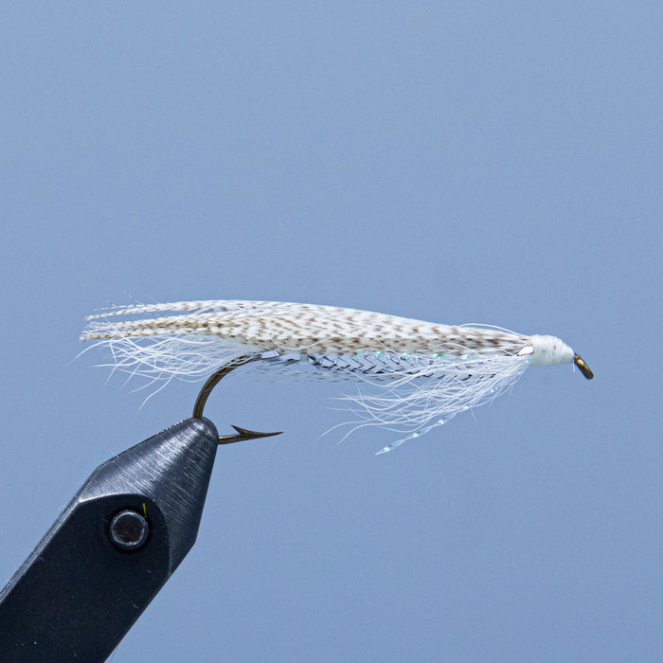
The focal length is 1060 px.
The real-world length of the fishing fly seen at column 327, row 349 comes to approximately 64 millimeters.
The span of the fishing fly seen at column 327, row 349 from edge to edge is 15 millimeters.
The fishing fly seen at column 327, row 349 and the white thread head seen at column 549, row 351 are 28 millimeters apart.
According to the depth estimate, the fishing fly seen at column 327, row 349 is 129 millimeters from the camera.
